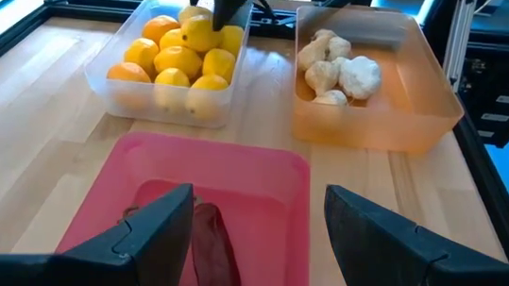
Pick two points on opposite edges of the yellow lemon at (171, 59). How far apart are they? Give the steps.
True size ~ 6.6 cm
Edges: (155, 56), (200, 65)
Size in pixels = sqrt((200 - 155)**2 + (65 - 56)**2) = 46 px
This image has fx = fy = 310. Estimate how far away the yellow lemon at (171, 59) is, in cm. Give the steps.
Depth = focal length * true size / size in pixels = 310 * 6.6 / 46 = 44.5 cm
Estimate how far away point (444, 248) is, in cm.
6.5
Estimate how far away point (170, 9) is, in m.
0.55
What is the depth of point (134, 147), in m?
0.31
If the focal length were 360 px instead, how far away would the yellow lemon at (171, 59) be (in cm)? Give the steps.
Depth = focal length * true size / size in pixels = 360 * 6.6 / 46 = 51.7 cm
